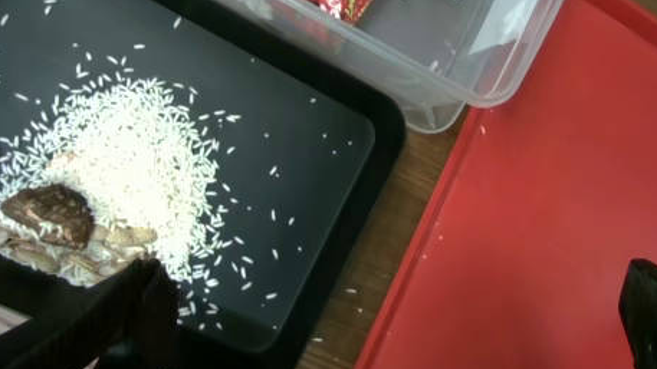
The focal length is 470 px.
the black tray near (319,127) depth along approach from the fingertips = 204 millimetres
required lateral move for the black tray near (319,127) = left
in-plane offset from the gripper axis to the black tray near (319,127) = left: 52 millimetres, then down: 68 millimetres
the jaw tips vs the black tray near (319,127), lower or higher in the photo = lower
